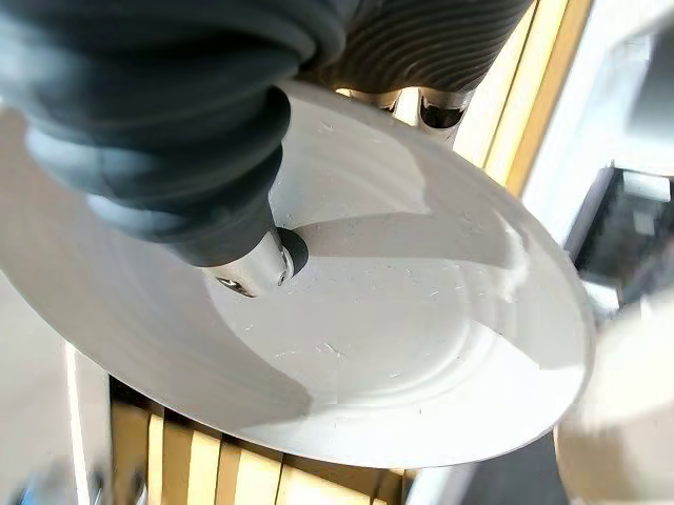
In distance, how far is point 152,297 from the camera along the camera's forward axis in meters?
0.176

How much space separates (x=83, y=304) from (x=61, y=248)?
0.033 meters

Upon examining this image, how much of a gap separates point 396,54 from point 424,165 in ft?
0.095

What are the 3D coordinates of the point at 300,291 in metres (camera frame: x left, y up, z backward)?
(0.010, -0.012, -0.163)

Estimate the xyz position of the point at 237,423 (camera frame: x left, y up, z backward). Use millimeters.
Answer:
(51, -94, -202)

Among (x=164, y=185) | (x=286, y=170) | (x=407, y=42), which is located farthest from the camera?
(x=286, y=170)

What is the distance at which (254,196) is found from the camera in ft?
0.246

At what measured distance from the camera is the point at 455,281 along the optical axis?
131 mm

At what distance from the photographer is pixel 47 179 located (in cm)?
14.2

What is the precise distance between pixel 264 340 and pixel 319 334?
35mm

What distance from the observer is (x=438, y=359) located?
16.5cm

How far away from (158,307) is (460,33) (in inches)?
6.79

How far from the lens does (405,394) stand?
18.3 cm

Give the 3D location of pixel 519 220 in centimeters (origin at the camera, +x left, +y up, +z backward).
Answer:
(-5.4, 1.3, -9.2)

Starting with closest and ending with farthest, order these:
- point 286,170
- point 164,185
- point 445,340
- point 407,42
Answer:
1. point 164,185
2. point 407,42
3. point 286,170
4. point 445,340

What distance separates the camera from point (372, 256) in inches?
5.30

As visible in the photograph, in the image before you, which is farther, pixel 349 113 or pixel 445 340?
pixel 445 340

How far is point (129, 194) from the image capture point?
0.060 meters

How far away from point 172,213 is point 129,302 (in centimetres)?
13.7

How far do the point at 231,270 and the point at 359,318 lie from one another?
0.084m

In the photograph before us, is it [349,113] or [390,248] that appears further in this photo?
[390,248]

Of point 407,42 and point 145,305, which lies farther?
point 145,305

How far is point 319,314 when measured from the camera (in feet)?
0.558
